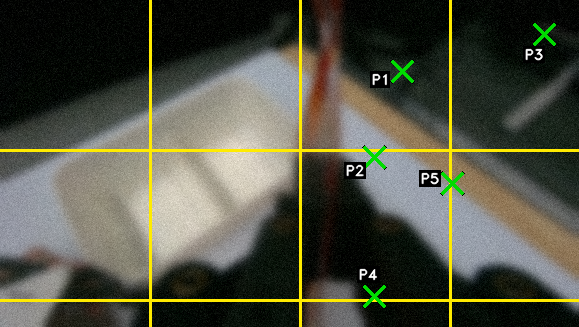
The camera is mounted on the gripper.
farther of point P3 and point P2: point P3
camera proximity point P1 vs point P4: point P4
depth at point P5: 41 cm
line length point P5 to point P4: 40 cm
